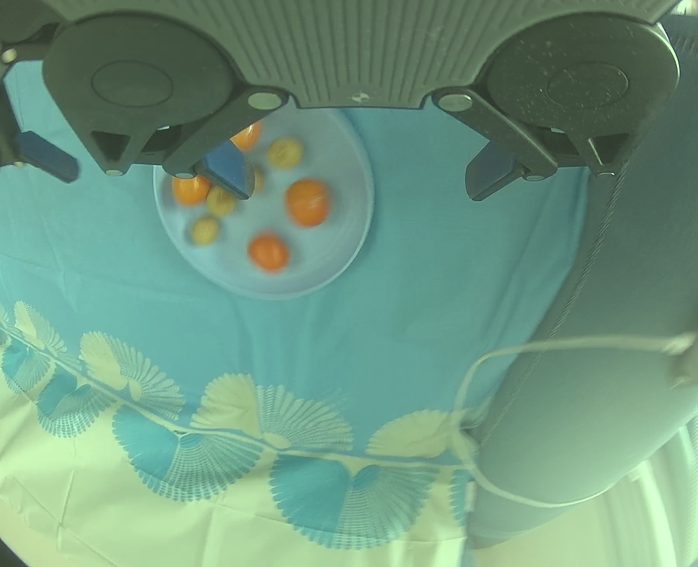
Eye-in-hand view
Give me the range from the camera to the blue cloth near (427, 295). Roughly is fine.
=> Close to 12 in.
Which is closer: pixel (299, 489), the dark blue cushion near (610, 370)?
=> The dark blue cushion near (610, 370), I think.
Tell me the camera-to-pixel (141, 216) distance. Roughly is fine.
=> That's 11 in.
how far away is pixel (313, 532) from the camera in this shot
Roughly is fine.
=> Around 14 in.
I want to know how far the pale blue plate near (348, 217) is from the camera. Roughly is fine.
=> Maybe 10 in.
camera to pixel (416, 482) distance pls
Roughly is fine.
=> Looks like 16 in.
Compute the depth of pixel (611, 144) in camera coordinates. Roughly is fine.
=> That's 3 in.
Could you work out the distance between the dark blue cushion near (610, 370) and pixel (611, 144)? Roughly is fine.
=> It comes to 8 in.
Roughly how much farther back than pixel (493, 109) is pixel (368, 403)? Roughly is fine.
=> It's 13 in deeper.
